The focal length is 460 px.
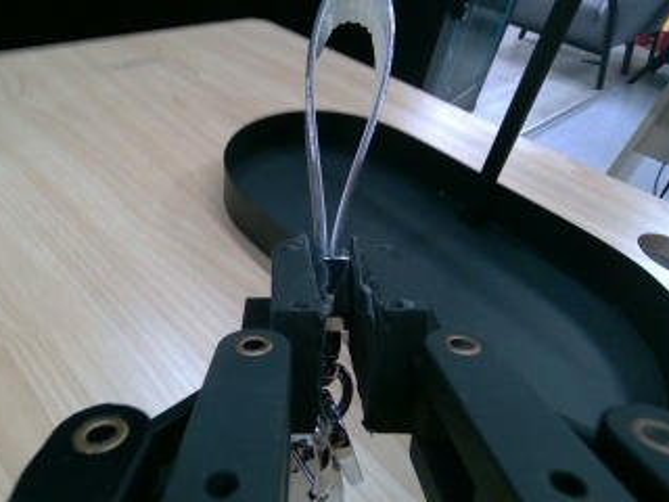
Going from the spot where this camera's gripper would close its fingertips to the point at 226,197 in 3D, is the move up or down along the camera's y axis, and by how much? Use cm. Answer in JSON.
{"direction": "up", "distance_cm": 4.1}

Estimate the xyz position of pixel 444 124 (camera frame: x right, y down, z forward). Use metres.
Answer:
(0.107, -0.125, 0.458)

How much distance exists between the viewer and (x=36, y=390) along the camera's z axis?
180 mm

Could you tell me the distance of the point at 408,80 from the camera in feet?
4.901

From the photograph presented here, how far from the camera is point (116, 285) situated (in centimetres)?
23.0

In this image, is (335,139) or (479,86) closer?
(335,139)

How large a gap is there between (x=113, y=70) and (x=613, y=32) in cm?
302.9

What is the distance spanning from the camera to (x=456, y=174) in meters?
0.332

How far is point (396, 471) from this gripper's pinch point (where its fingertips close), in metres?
0.115

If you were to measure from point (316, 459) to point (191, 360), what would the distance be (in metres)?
0.131

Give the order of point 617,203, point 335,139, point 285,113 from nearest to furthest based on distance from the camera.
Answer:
point 285,113 < point 335,139 < point 617,203

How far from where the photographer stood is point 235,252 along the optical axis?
26.6cm

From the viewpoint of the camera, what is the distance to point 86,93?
0.382 m

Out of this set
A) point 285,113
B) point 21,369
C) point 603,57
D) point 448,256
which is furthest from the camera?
point 603,57

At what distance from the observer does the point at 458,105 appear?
6.428 feet

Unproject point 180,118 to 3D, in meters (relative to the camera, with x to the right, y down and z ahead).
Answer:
(-0.131, -0.113, 0.377)

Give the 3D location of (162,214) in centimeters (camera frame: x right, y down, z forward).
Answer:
(-10.9, -2.3, 27.9)

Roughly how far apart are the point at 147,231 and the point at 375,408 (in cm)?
22.3

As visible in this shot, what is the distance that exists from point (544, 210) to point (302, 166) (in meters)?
0.171

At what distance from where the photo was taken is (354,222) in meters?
0.308

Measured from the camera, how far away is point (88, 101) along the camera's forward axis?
372mm

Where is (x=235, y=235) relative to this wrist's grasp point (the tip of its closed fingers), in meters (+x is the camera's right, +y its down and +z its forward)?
(-0.060, -0.016, 0.164)

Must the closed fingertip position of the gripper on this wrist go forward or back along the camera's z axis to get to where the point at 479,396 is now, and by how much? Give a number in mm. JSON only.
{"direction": "back", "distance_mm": 51}

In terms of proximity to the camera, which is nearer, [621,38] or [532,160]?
[532,160]

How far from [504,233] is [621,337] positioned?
92 mm

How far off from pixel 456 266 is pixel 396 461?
13.6 centimetres

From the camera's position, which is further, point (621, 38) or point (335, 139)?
point (621, 38)
